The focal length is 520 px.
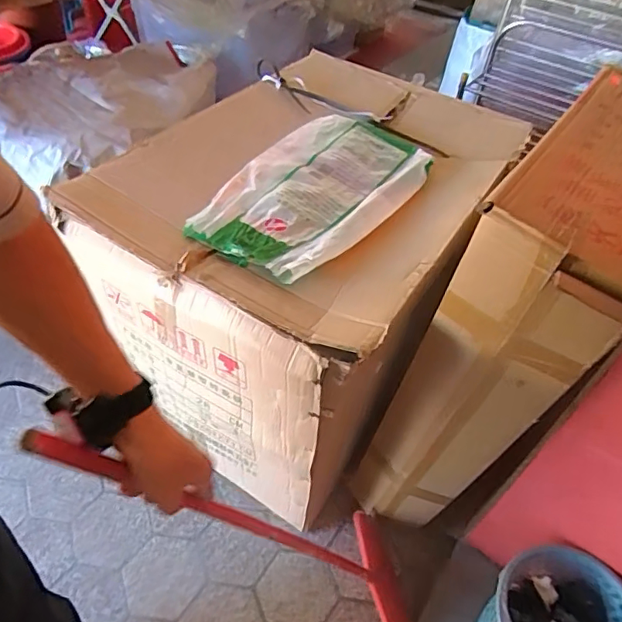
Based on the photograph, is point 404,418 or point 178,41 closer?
point 404,418

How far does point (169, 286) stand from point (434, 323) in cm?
44.0

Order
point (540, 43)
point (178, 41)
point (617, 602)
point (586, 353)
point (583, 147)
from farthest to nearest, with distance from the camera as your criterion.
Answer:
point (178, 41) → point (540, 43) → point (617, 602) → point (583, 147) → point (586, 353)

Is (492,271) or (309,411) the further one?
(309,411)

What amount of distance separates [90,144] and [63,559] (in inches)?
53.42

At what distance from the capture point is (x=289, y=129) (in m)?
1.204

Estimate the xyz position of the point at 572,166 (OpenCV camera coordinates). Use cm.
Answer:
(38.4, -21.2, 76.5)

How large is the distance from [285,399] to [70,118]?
161.5 centimetres

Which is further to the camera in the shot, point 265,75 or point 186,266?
point 265,75

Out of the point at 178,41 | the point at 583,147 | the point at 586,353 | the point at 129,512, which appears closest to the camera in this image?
the point at 586,353

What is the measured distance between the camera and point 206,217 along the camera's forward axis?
0.955 m

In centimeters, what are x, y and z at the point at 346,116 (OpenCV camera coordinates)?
(8.8, -47.5, 127.0)

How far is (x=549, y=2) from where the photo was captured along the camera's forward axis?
1721 mm

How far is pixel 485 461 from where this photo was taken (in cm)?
94.4

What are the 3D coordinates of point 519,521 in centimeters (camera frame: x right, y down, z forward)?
(44.0, 44.4, 109.9)

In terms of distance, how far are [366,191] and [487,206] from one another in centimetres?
46.1

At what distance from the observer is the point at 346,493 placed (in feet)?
4.244

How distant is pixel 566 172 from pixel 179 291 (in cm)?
61.9

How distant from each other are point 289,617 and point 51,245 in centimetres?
105.0

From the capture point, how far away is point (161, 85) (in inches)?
84.87

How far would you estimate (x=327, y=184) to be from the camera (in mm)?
1086

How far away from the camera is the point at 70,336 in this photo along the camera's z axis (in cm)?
41.5

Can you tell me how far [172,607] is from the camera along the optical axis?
1.136 metres
